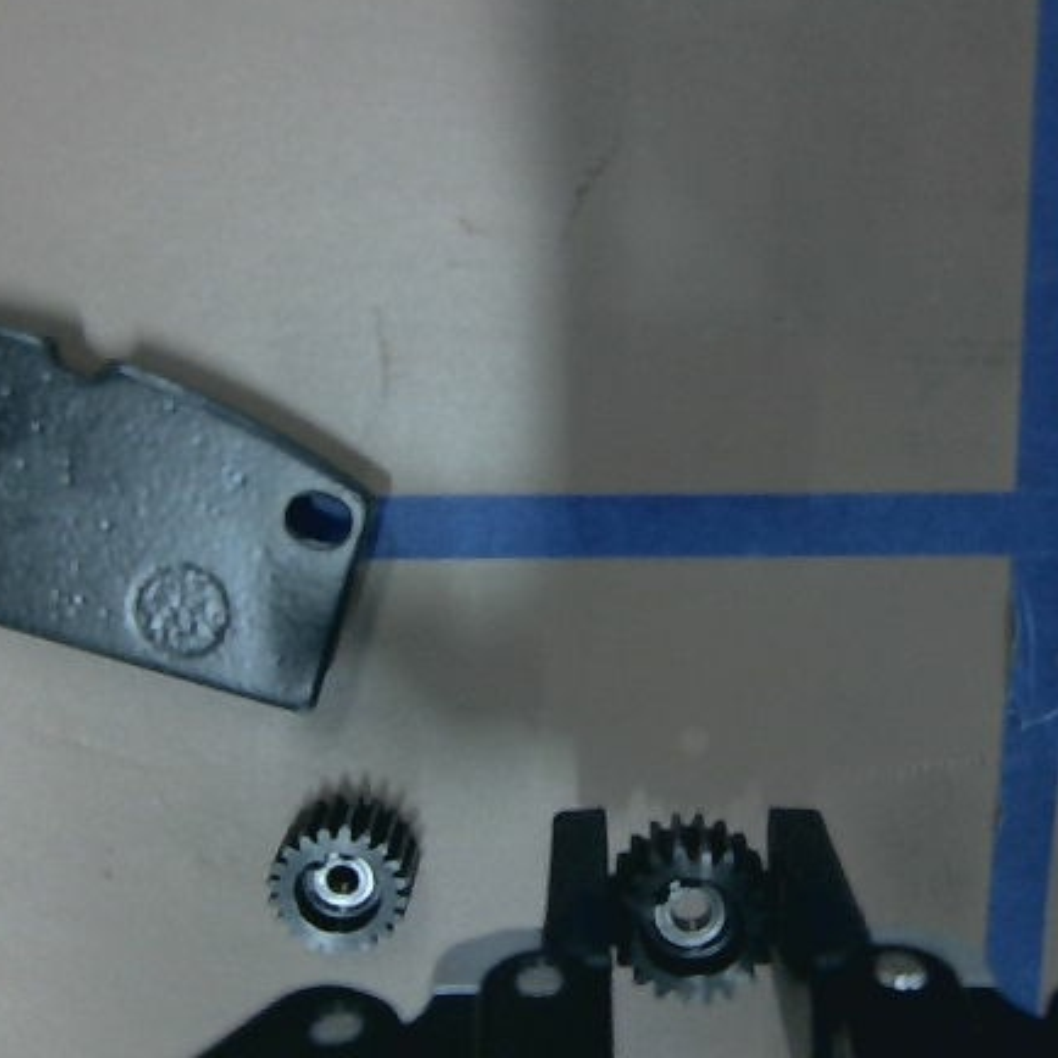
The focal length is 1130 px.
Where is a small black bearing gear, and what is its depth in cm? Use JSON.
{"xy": [686, 881], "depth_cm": 13.8}
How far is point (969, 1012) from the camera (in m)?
0.105
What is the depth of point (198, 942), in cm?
18.3
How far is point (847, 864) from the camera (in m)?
0.185
